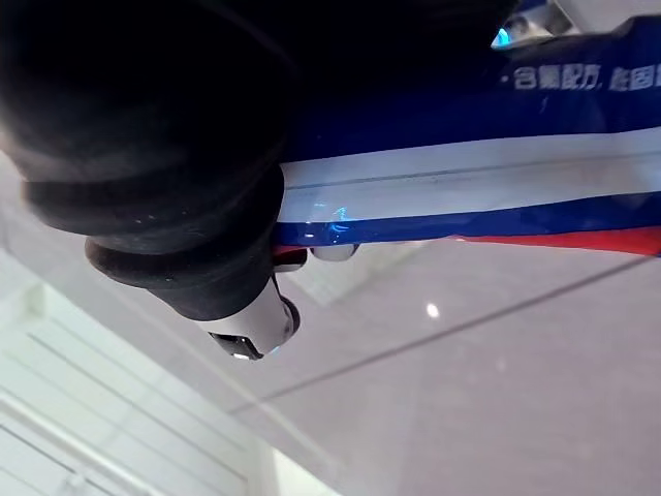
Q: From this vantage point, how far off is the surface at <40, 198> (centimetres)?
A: Depth: 5.3 cm.
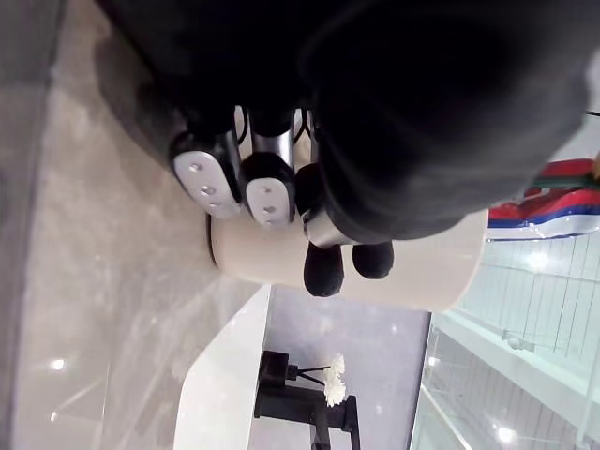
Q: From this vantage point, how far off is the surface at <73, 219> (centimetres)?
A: Depth: 6.7 cm.
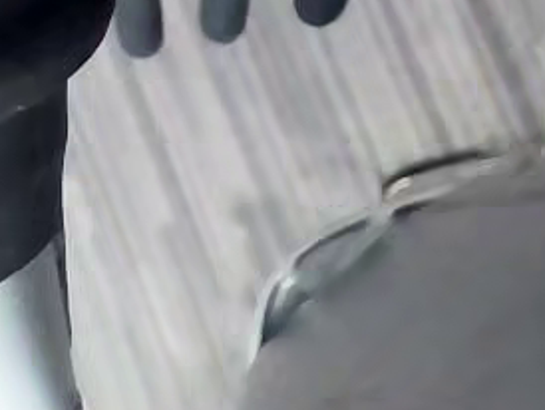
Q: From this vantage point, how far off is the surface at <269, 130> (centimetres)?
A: Depth: 67.6 cm.
